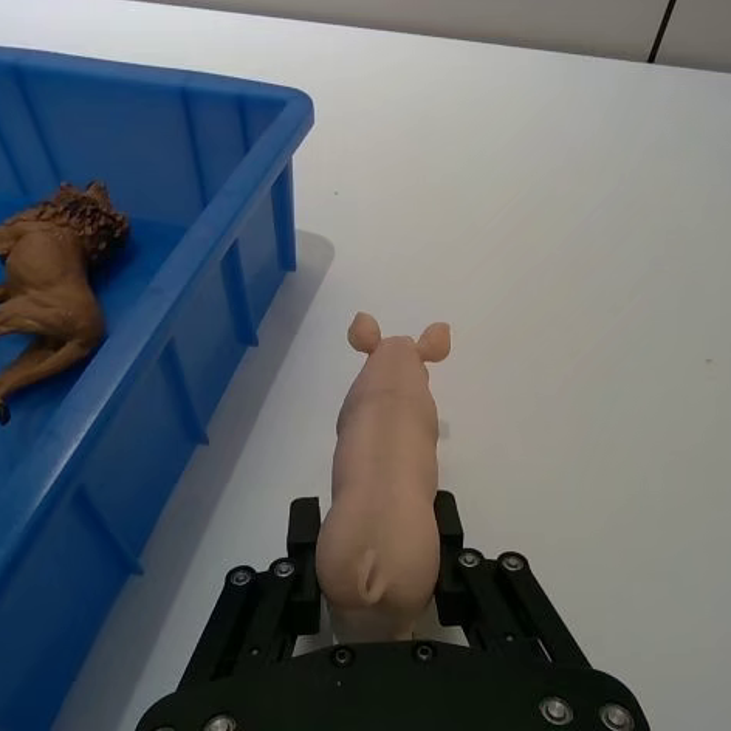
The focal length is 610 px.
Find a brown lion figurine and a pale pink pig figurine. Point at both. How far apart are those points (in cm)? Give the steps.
Brown lion figurine: at (50, 243), depth ≈ 23.0 cm
Pale pink pig figurine: at (380, 541), depth ≈ 14.3 cm
Gap in the image plane ≈ 14.9 cm
Depth gap = 23.0 − 14.3 = 8.7 cm
Straight-line distance = √(gap in the image plane² + depth gap²) = √(14.9² + 8.7²) = 17.3 cm
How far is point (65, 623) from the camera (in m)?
0.146
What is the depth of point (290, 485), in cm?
20.2
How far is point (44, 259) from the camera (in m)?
0.225
